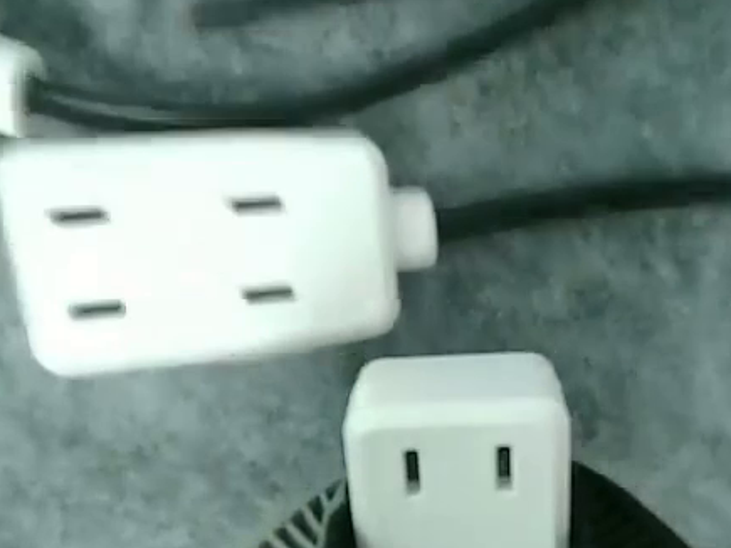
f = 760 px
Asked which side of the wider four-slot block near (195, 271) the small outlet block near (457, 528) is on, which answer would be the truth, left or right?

right

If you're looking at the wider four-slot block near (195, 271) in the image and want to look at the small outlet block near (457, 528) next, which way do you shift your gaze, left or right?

right

